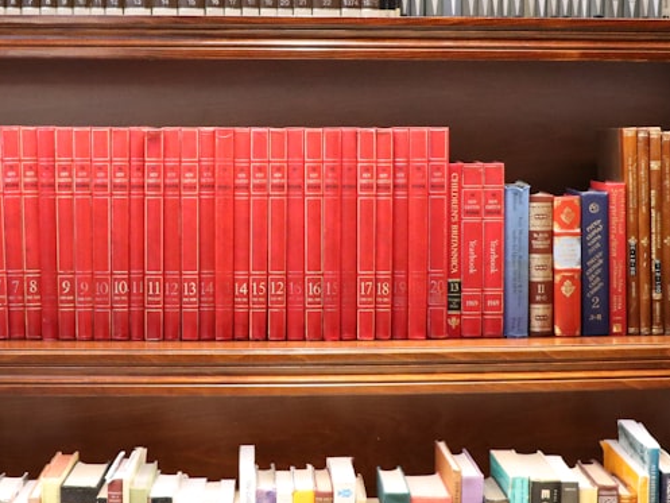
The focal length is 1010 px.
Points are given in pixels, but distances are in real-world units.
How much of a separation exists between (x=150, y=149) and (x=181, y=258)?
0.17m

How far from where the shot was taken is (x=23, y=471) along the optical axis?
178cm

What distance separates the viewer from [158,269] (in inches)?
58.2

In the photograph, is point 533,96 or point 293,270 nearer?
point 293,270

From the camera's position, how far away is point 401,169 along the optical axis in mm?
1490

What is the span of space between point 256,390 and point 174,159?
0.36 meters

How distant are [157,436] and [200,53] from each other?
28.4 inches

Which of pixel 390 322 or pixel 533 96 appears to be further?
pixel 533 96

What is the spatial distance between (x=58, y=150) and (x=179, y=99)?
0.34m

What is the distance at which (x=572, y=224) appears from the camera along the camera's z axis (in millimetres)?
1542

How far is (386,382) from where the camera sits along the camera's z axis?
1.47 meters

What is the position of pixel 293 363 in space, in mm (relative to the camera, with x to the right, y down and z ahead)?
(-61, 161, 1460)

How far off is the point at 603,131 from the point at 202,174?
67 centimetres

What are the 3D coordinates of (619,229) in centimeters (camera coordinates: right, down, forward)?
(43, -3, 155)

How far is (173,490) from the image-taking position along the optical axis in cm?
156

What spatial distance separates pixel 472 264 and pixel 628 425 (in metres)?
0.41

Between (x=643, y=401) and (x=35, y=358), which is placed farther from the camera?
(x=643, y=401)

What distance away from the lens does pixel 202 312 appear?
1.49 m

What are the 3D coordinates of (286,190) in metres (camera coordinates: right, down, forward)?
(-0.07, -0.09, 1.48)

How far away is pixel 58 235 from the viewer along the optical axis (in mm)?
1460

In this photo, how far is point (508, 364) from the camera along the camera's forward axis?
1.50 meters
